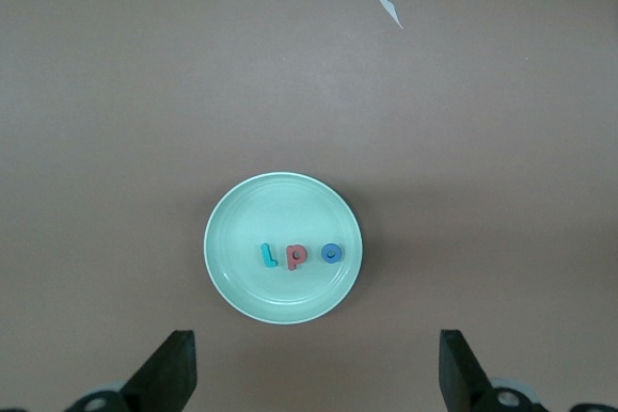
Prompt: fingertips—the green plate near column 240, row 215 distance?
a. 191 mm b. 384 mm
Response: b

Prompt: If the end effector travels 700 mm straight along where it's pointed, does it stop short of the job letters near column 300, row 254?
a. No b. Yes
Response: a

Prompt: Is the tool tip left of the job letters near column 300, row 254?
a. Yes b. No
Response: b

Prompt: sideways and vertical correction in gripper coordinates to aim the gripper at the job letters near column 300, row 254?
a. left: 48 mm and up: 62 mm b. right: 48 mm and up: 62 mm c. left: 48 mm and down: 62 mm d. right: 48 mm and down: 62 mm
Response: c

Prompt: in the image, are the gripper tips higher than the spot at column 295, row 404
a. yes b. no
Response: a

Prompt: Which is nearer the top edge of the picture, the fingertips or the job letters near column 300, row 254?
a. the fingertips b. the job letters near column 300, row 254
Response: b

